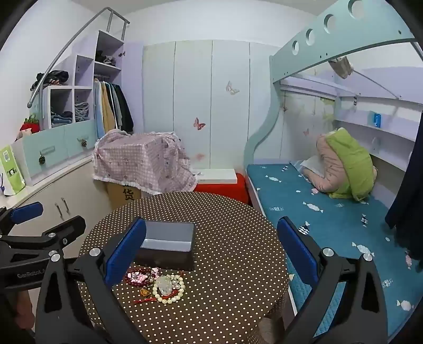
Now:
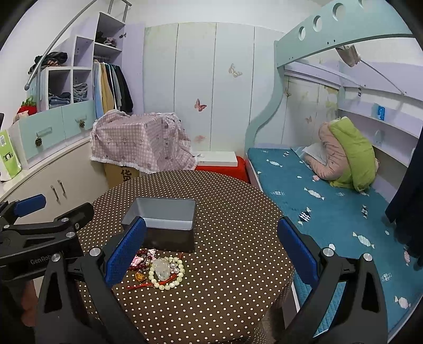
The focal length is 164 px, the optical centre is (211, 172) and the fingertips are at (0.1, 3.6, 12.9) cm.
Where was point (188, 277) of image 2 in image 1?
[188, 292]
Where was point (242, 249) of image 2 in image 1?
[238, 267]
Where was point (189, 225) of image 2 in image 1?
[188, 246]
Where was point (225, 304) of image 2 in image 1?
[222, 316]
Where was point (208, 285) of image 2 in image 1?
[206, 299]
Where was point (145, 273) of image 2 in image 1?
[149, 289]
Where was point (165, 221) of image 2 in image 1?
[165, 242]
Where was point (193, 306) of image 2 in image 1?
[192, 317]
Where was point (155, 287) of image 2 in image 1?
[159, 301]
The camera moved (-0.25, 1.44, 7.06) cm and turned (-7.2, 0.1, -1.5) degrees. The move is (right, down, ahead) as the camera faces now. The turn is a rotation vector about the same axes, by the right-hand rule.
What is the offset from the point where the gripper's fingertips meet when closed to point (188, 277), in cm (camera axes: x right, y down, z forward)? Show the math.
In image 1: (188, 292)
Lens distortion: too large to triangulate
Depth by eye ≈ 24.7 cm
Right of the camera ≈ -4.0 cm
Down from the camera ≈ 18.7 cm
From the fingertips = (right, down, depth) - fingertips = (-4.0, 18.7, 24.7) - (0.1, 3.6, 12.9) = (-4.1, 15.1, 11.8) cm
Between the fingers? no
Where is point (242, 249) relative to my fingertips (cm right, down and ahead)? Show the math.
In image 1: (238, 267)
Lens distortion: too large to triangulate
Depth by eye ≈ 30.7 cm
Right of the camera ≈ 6.5 cm
Down from the camera ≈ 15.8 cm
From the fingertips = (right, down, depth) - fingertips = (6.5, 15.8, 30.7) - (0.1, 3.6, 12.9) = (6.4, 12.2, 17.8) cm
Between the fingers? no
